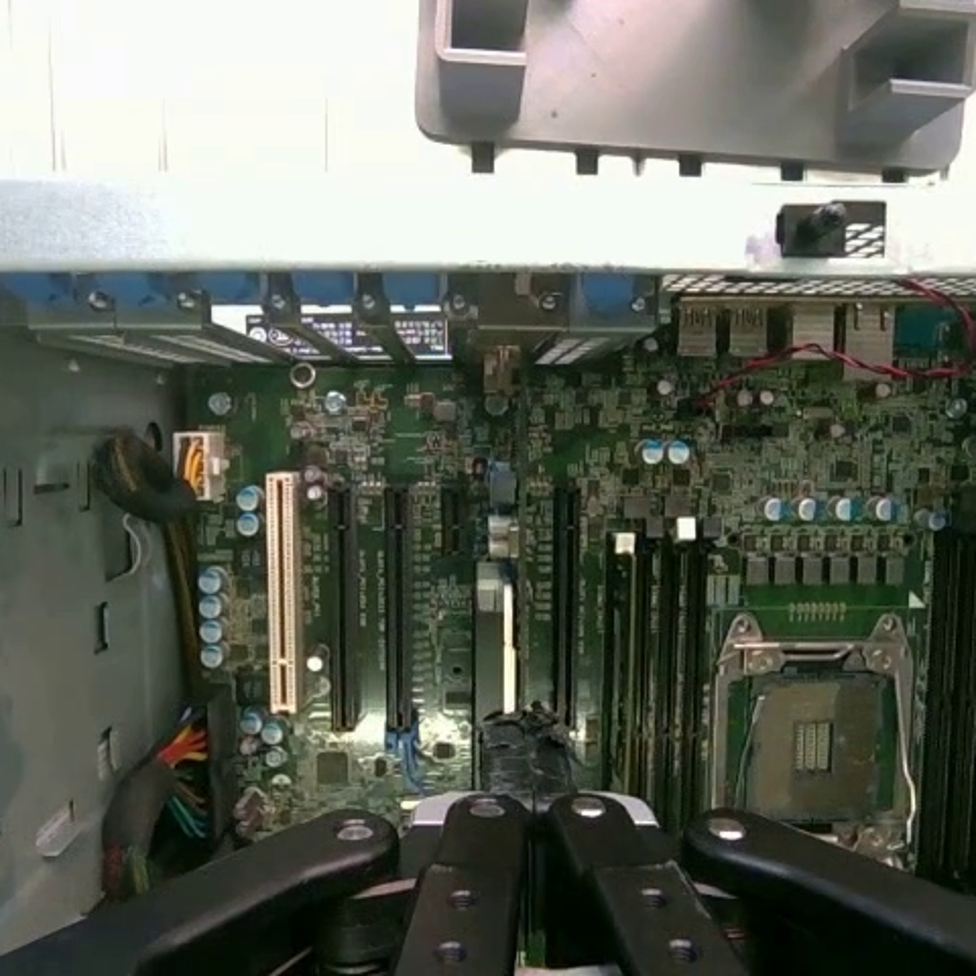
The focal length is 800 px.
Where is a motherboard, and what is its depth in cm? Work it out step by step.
Pixel: (657, 547)
Edges: (199, 557), (940, 587)
Apparent span = sqrt((940 - 199)^2 + (587 - 557)^2) = 742 px
True span ≈ 27.7 cm
Depth = focal length * true span / apparent span = 800 * 27.7 / 742 = 29.9 cm
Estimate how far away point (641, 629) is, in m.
0.297
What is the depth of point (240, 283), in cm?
17.1
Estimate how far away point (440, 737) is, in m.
0.300
